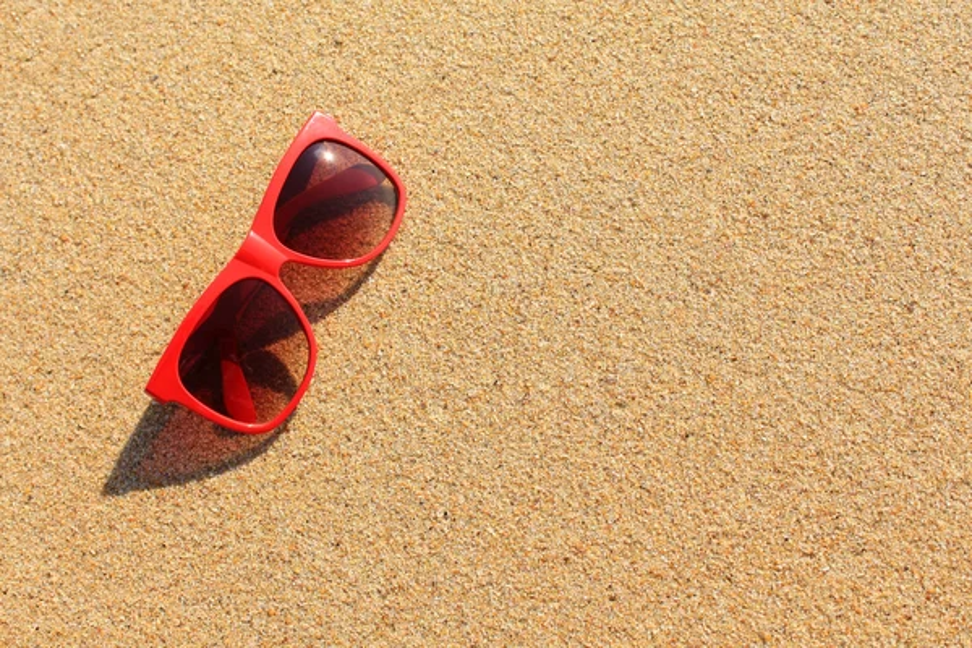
Q1. What is the depth value of the red sunglasses at pixel column 250, row 294?
A. 30.5 centimeters
B. 55.9 centimeters
A1. B.

Q2. What is the depth value of the sunglasses lens at pixel column 247, row 353?
A. 117.8 centimeters
B. 56.3 centimeters
A2. B.

Q3. What is the depth value of the red sunglasses frame?
A. 26.3 centimeters
B. 56.1 centimeters
A3. B.

Q4. What is the depth value of the spot at pixel column 598, row 337?
A. 57.4 centimeters
B. 30.3 centimeters
C. 108.6 centimeters
A4. A.

Q5. What is the depth value of the spot at pixel column 12, row 221?
A. 27.4 centimeters
B. 59.1 centimeters
A5. B.

Q6. What is the depth value of the spot at pixel column 232, row 174?
A. 522.0 centimeters
B. 252.4 centimeters
C. 122.0 centimeters
D. 59.0 centimeters
A6. D.

Q7. camera to the spot at pixel column 760, row 266 distance pls
A. 29.1 centimeters
B. 57.7 centimeters
C. 14.7 centimeters
A7. B.

